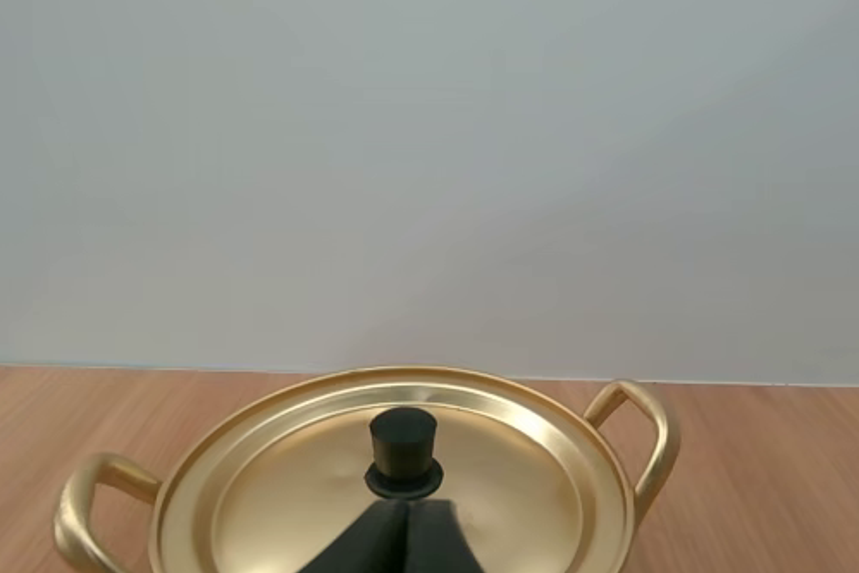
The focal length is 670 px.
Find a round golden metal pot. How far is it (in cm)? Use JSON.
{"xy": [603, 556], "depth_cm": 21.5}
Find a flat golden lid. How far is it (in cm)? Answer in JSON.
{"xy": [517, 482], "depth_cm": 25.6}
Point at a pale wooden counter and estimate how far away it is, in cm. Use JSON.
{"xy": [852, 534], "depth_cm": 32.9}
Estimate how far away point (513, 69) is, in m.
0.356
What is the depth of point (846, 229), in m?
0.401
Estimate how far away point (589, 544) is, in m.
0.221
